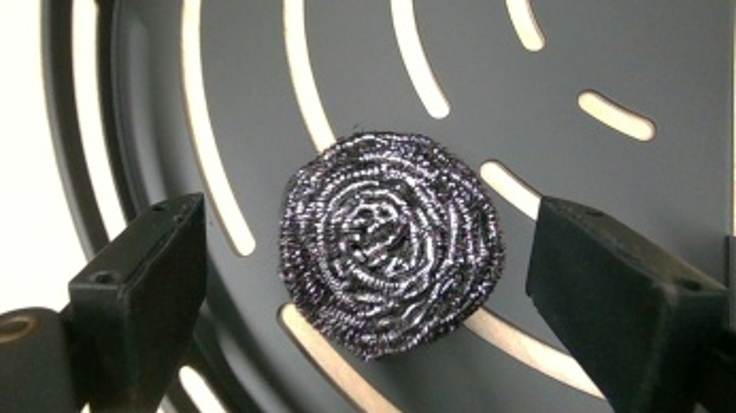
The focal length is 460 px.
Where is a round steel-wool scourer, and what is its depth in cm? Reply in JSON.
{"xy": [394, 248], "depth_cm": 11.2}
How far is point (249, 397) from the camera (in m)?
0.146
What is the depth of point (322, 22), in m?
0.171
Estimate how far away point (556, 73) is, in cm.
15.6
